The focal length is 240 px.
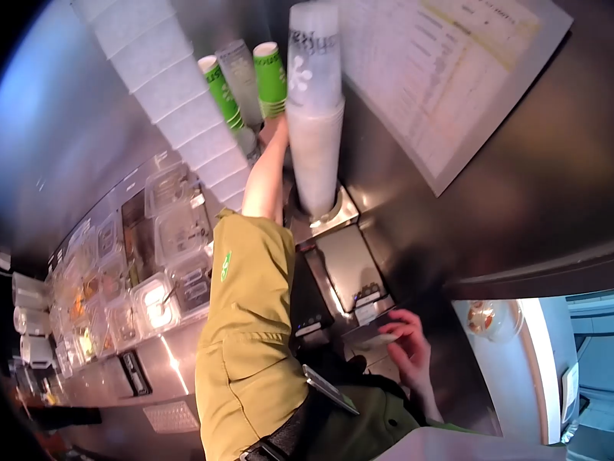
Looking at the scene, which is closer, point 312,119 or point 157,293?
point 312,119

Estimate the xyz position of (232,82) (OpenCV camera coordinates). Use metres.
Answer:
(-0.208, -0.386, 0.518)

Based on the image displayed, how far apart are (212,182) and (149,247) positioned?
69.2 centimetres

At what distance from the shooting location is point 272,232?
0.249 meters

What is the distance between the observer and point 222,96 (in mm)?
449

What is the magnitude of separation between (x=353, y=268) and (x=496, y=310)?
1.041ft

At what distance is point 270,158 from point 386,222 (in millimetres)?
334

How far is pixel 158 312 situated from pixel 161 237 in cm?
22.2

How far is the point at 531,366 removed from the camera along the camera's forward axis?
20.4 centimetres

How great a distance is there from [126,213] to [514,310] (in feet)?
4.286

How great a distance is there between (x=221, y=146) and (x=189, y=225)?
0.410 meters

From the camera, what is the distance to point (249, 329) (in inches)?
6.58

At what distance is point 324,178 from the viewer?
49.7cm

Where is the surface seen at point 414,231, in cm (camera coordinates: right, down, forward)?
(24.8, 0.2, 51.2)

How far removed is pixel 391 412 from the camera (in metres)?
0.203

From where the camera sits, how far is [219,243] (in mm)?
253

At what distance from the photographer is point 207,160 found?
29.8 cm

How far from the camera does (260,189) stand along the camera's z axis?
0.300 meters

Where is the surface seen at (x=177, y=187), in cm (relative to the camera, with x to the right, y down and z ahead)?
(-40.0, -13.0, 64.0)
